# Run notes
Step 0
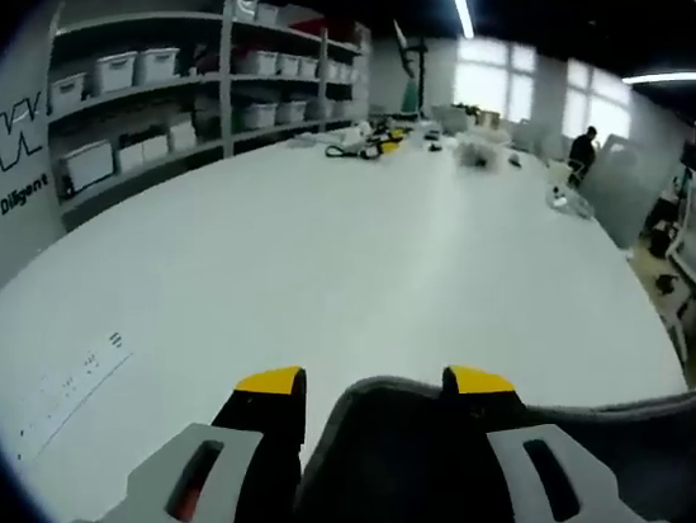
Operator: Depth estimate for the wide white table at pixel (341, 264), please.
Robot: about 1.0 ft
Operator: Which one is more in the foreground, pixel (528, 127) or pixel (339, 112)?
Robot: pixel (528, 127)
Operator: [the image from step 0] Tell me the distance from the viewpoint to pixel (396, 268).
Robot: about 1.0 ft
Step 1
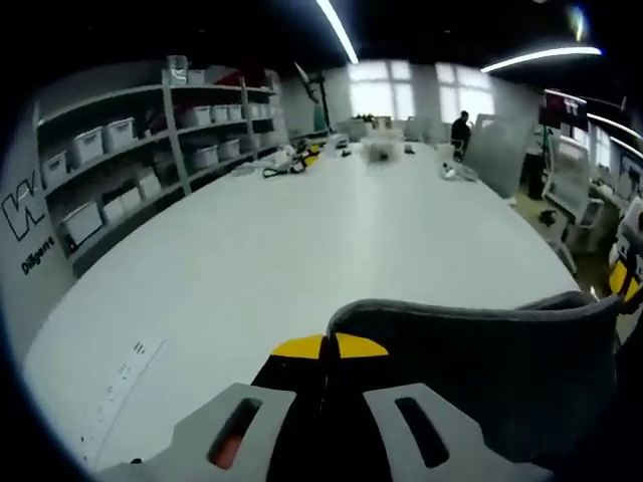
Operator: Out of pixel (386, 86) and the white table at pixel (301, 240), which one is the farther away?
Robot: pixel (386, 86)
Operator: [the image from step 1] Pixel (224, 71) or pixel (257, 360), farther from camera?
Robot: pixel (224, 71)
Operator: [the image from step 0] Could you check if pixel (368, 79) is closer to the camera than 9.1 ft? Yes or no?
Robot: no
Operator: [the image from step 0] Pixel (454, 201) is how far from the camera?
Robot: about 1.6 ft
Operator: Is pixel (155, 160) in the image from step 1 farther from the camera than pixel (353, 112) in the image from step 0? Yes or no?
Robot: no
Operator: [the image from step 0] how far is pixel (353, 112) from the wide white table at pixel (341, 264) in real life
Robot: about 14.7 ft
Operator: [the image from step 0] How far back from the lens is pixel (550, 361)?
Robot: about 0.6 ft
